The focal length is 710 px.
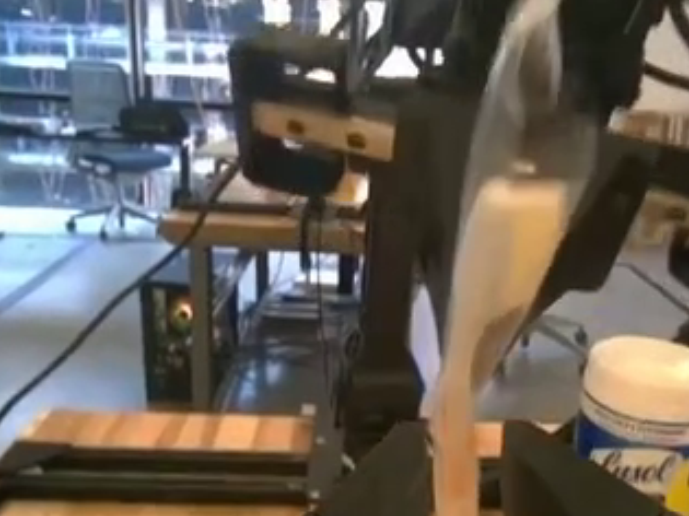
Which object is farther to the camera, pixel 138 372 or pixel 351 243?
pixel 138 372

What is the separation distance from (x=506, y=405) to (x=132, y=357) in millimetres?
1660

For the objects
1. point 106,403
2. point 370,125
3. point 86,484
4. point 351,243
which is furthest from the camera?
point 106,403

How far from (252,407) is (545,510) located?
8.108 feet

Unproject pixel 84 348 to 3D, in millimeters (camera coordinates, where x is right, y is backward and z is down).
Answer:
(-1176, -3300, 419)

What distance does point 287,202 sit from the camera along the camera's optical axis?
2.184 meters

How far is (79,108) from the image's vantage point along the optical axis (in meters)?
4.612

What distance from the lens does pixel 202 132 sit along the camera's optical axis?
4.408m

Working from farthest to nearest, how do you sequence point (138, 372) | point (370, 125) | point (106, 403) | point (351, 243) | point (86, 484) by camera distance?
point (138, 372)
point (106, 403)
point (351, 243)
point (86, 484)
point (370, 125)

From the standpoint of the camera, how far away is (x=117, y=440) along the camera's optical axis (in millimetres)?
819

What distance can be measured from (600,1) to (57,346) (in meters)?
3.454

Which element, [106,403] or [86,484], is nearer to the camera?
[86,484]

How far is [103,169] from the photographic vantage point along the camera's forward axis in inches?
192.69

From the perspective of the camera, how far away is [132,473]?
741mm

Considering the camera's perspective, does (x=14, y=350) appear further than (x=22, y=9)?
No

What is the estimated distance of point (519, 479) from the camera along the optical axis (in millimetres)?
88

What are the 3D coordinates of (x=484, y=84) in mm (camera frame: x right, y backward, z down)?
(41, -206, -50)

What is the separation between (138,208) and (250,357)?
2.514m

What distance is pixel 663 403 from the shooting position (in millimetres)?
518

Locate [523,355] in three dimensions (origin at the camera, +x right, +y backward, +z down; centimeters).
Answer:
(85.8, -330.1, 46.5)

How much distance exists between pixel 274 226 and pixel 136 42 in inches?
127.59

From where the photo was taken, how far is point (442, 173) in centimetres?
19.9

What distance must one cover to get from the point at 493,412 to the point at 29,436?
7.188 ft
